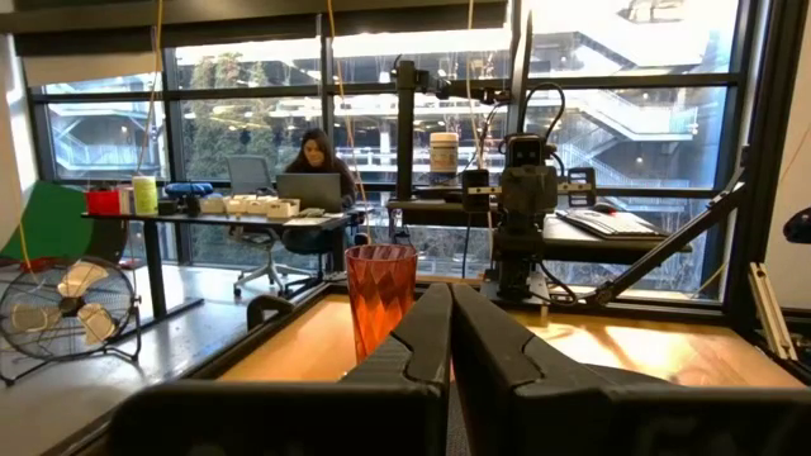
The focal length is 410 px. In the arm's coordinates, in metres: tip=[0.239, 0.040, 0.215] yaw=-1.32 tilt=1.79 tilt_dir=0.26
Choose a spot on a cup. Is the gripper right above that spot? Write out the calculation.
Cup: at (382, 264)
Where the gripper would land: below the picture
Error right in the picture ≈ -0.042 m
Error up in the picture ≈ 0.370 m
Picture right, in the arm's axes = (cos(yaw), sin(yaw)) = (cos(-1.32), sin(-1.32)) = (0.248, -0.969)
Picture up, in the arm's axes = (-sin(yaw), cos(yaw)) = (0.969, 0.248)
Move = error right × picture right + error up × picture up = -0.042 × (0.248, -0.969) + 0.370 × (0.969, 0.248) = (0.348, 0.132) m
Goal = tip + move = (0.239, 0.040) + (0.348, 0.132) = (0.587, 0.172) m
Length of the move = √(0.348² + 0.132²) = 0.372 m
Lined up (within 0.02 m)? 0.372 ≥ 0.02, so no
